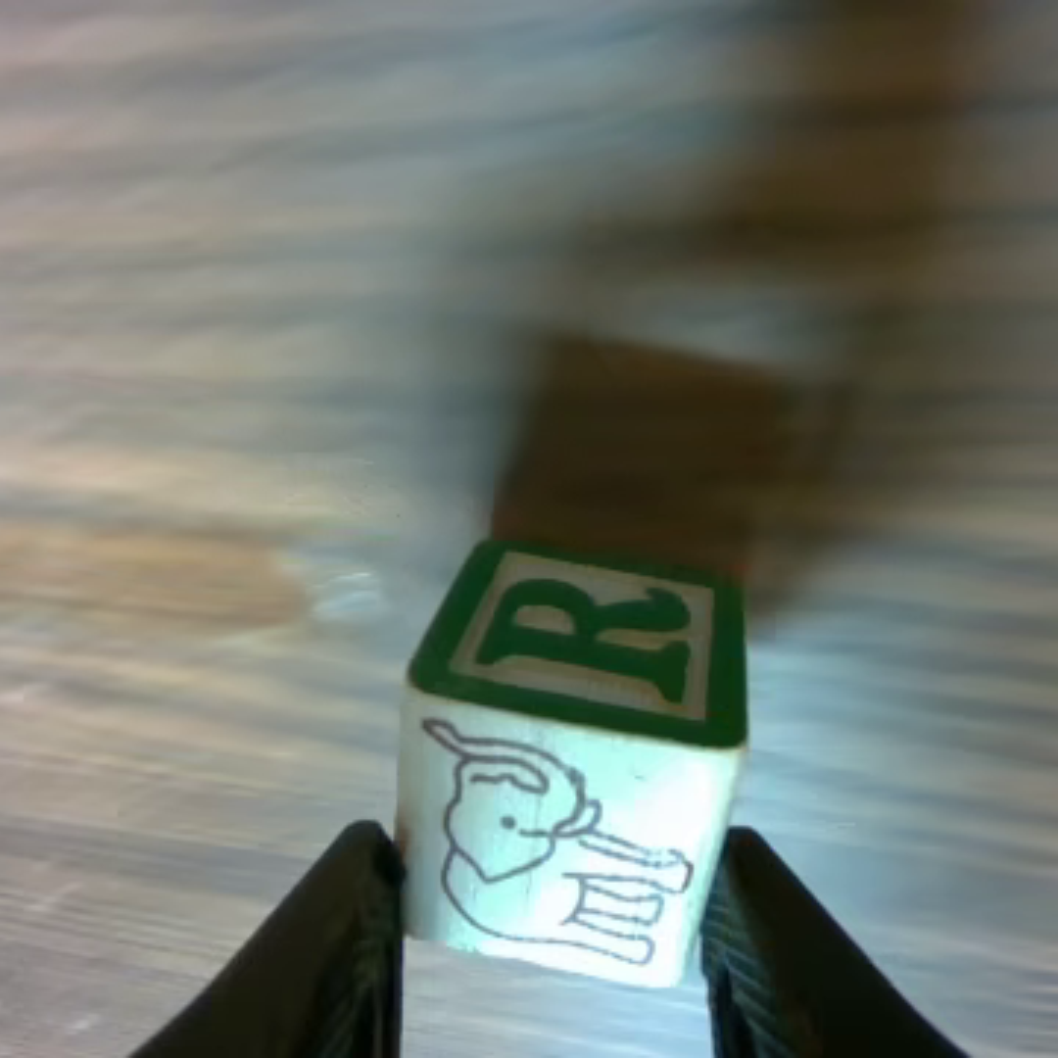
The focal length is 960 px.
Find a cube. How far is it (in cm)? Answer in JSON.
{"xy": [571, 739], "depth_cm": 8.0}
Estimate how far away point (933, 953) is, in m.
0.130
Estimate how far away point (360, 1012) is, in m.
0.075
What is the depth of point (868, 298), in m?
0.085
